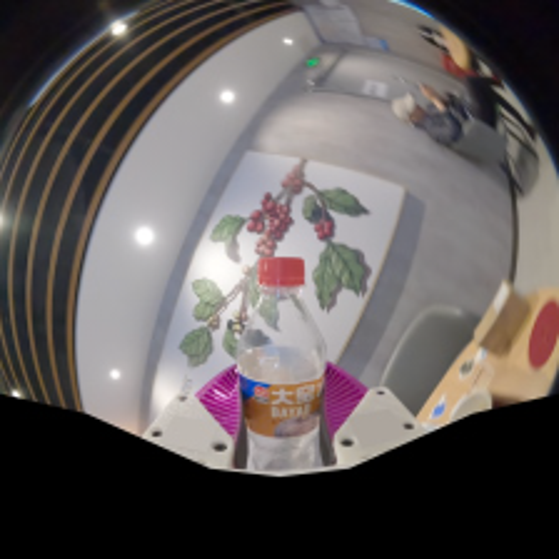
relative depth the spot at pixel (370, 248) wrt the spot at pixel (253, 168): -0.38 meters.
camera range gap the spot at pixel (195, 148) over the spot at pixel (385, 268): 0.32 meters.
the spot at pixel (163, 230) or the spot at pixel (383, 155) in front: The spot at pixel (383, 155).
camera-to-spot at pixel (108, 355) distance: 1.32 meters.
